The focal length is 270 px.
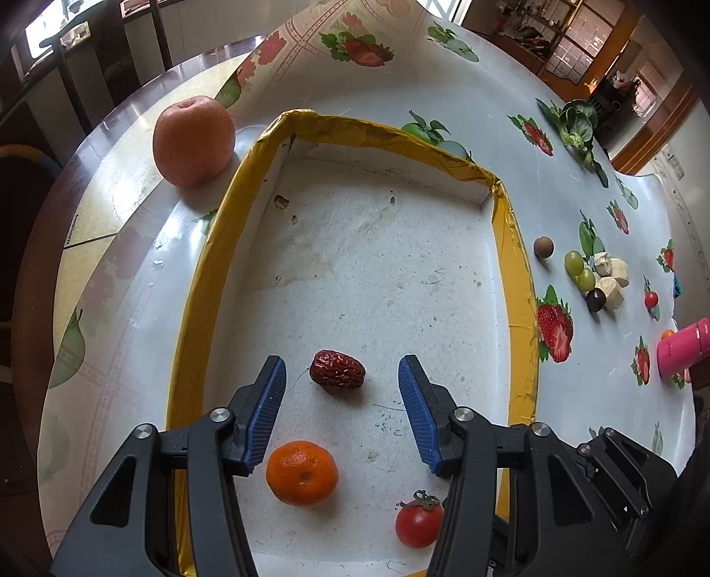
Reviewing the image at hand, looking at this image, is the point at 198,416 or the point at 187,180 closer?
the point at 198,416

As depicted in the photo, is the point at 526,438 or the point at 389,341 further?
the point at 389,341

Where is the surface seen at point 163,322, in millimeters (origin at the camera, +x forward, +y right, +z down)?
(149, -115, 20)

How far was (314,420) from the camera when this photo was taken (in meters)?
0.140

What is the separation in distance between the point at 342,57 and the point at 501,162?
0.216m

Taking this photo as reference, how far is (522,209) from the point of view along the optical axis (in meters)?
0.228

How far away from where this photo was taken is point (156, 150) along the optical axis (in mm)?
146

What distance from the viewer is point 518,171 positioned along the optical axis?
23.6 centimetres

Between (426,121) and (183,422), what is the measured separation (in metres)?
0.310

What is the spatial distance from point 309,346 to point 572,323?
252mm

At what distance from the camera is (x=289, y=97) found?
0.721ft

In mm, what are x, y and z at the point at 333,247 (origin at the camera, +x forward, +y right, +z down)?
(180, -5, -29)

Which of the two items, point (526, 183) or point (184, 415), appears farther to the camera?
point (526, 183)

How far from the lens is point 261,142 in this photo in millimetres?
144

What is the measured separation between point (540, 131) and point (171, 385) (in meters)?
0.481

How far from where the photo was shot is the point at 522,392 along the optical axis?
13.6 cm

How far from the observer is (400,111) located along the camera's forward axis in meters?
0.230
